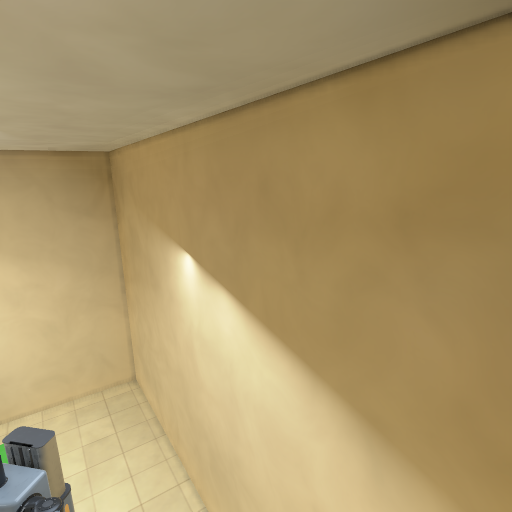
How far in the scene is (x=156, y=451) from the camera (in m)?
3.066

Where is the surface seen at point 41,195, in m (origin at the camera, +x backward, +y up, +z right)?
(-3.275, 0.589, -2.087)

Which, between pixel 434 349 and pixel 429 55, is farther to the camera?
pixel 434 349

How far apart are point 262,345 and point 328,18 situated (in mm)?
1208

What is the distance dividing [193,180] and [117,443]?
8.947ft

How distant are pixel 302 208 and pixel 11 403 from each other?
12.871 ft

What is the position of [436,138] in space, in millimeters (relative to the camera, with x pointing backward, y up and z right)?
(-732, 255, 392)

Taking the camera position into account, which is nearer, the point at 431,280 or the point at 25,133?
the point at 431,280

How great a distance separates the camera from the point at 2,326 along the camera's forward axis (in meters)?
3.297

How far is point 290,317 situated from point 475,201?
75.5 cm

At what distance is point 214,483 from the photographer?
2295mm

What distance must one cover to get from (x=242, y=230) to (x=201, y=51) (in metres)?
0.811

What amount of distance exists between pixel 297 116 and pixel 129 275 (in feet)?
9.803

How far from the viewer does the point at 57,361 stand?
142.92 inches

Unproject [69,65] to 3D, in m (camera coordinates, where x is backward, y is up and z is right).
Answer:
(-0.819, 0.463, -0.454)

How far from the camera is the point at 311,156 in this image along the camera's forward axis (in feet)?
3.470

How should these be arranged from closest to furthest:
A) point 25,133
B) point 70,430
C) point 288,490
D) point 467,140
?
point 467,140 < point 288,490 < point 25,133 < point 70,430

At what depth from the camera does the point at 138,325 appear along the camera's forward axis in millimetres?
3589

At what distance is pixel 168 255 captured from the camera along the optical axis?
94.16 inches

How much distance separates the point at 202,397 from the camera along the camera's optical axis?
7.345 ft

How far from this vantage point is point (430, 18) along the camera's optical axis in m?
0.610

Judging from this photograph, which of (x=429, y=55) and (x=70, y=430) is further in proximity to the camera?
(x=70, y=430)

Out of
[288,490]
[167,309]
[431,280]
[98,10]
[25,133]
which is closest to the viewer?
[98,10]
